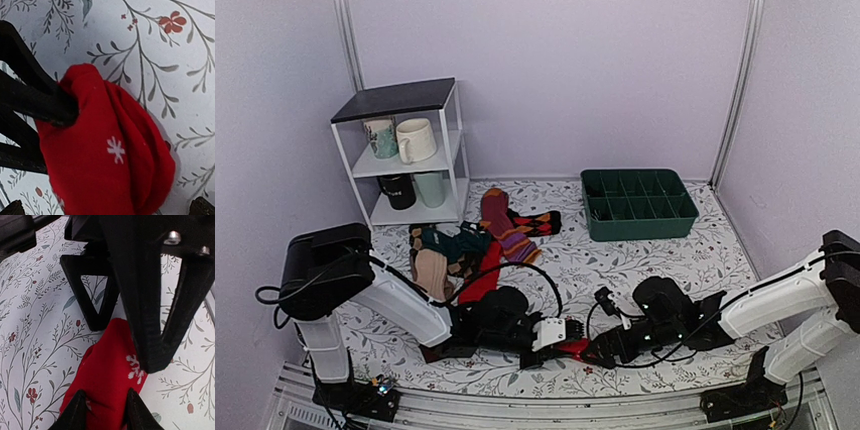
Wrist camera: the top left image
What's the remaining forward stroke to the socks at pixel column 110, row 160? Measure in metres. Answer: ~0.008 m
